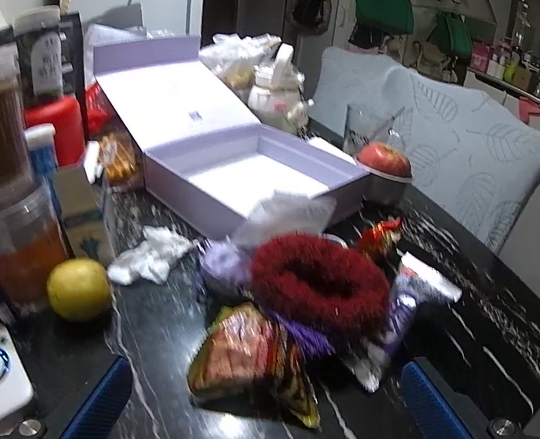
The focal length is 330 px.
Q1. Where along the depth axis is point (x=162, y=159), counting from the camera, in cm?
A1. 44.2 centimeters

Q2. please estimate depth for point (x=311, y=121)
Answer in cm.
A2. 82.2 centimeters

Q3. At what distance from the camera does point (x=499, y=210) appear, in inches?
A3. 21.1 inches

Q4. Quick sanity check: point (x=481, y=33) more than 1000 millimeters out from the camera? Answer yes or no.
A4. Yes

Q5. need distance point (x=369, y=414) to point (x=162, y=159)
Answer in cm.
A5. 40.1 centimeters

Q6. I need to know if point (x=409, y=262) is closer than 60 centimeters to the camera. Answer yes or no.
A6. Yes

